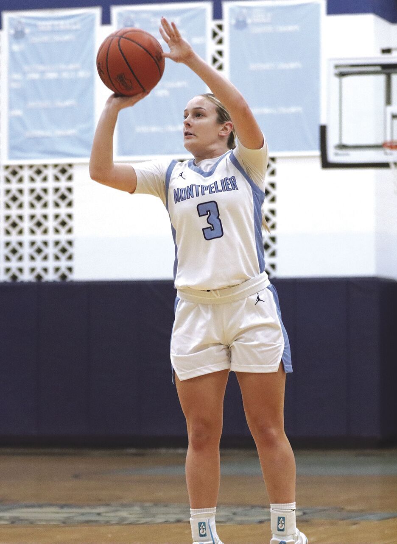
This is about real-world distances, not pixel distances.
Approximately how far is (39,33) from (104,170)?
11.4 m

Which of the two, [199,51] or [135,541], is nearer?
[135,541]

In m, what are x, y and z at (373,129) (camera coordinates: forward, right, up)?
(15.55, 1.52, 1.24)

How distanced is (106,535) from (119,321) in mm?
8648

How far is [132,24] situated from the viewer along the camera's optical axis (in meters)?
17.4

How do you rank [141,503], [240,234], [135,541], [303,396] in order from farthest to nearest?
[303,396]
[141,503]
[135,541]
[240,234]

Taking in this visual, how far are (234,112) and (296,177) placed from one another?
1069cm

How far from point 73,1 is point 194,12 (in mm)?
1321

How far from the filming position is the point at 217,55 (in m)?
17.4

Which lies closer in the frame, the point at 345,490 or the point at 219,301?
the point at 219,301

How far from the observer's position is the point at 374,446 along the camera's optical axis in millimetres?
16594

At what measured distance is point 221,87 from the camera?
6.40 m

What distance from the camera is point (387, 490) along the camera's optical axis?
452 inches

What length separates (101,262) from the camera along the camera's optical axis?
1758cm

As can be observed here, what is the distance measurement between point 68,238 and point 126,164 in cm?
1084

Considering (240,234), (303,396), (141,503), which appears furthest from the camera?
(303,396)

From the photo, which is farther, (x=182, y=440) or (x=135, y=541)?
(x=182, y=440)

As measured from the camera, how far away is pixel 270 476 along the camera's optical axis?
6.57 meters

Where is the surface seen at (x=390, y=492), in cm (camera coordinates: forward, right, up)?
(1133, 121, -139)

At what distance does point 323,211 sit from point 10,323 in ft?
10.5

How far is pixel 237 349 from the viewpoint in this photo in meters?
6.62

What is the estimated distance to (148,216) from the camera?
57.8 ft

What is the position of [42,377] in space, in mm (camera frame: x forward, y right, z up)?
(17094, -1489, -1011)
